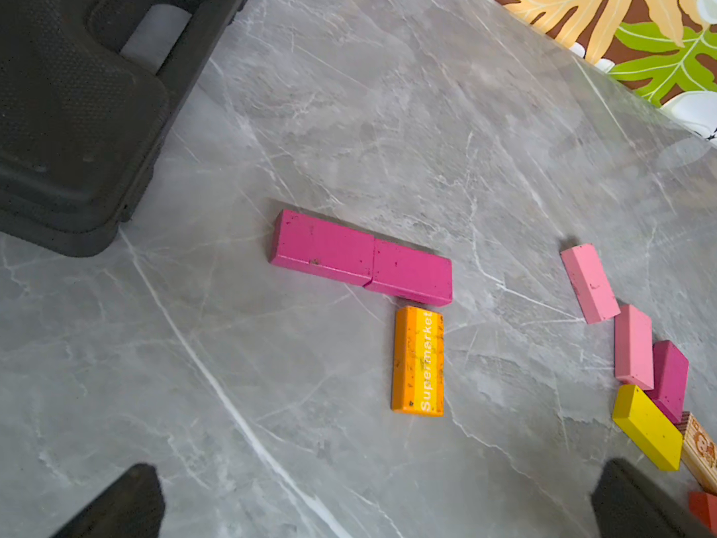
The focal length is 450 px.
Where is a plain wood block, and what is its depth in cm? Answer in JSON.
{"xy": [324, 248], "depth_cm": 26.0}
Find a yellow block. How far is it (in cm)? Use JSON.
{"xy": [421, 326], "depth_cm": 27.4}
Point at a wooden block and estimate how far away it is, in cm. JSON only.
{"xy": [584, 268], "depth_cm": 37.1}
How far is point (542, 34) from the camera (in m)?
0.50
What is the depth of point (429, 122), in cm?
36.0
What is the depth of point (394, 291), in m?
0.28
